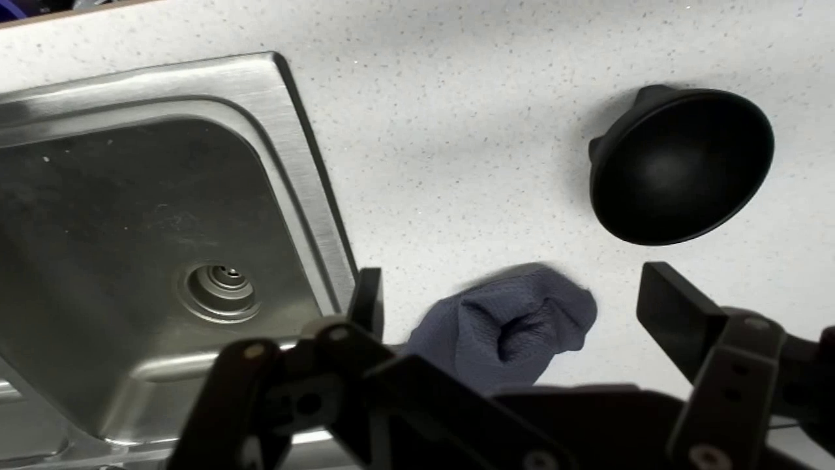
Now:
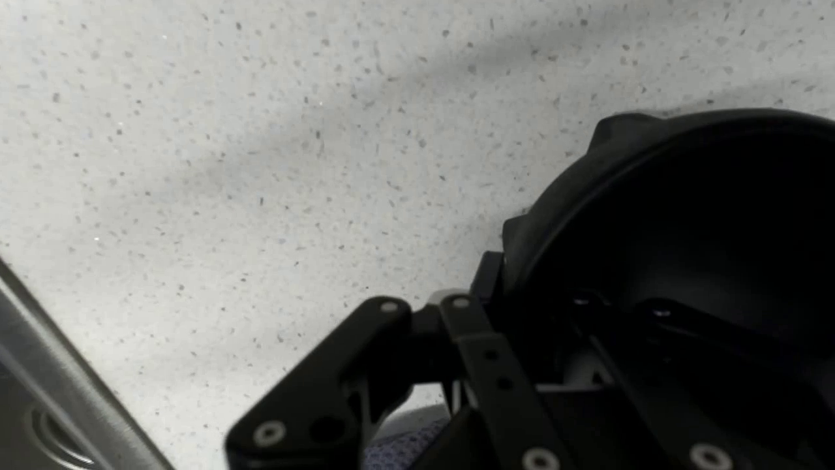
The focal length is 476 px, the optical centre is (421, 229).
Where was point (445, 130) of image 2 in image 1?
[592, 113]
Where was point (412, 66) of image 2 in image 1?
[588, 81]
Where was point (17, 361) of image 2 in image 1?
[301, 219]
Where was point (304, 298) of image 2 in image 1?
[487, 195]
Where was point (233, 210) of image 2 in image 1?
[468, 143]
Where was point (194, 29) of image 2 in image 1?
[488, 49]
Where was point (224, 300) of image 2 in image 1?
[442, 192]
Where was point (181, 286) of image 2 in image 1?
[421, 182]
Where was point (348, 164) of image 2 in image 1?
[538, 125]
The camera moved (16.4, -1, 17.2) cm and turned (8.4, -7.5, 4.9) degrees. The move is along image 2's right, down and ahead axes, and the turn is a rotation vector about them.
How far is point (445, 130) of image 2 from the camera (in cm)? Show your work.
Match in image 1: (592, 113)
Lens distortion: small
Corrected for the turn = (592, 113) rotated by (-8.4, 7.5, -4.9) degrees = (652, 163)
Shift in x = 652 - 445 = 207 px
Pixels from centre = 652 - 421 = 231 px
Depth = (focal length · move right - pixels from centre · move ahead) / shift = (476 · 16.4 - 231 · 17.2) / 207 = (7806.4 - 3973.2) / 207 = 3833.2 / 207 = 18.5 cm
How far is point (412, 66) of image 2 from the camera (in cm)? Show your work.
Match in image 1: (588, 81)
Lens distortion: small
Corrected for the turn = (588, 81) rotated by (-8.4, 7.5, -4.9) degrees = (643, 132)
Shift in x = 643 - 412 = 231 px
Pixels from centre = 643 - 421 = 222 px
Depth = (focal length · move right - pixels from centre · move ahead) / shift = (476 · 16.4 - 222 · 17.2) / 231 = (7806.4 - 3818.4) / 231 = 3988 / 231 = 17.3 cm
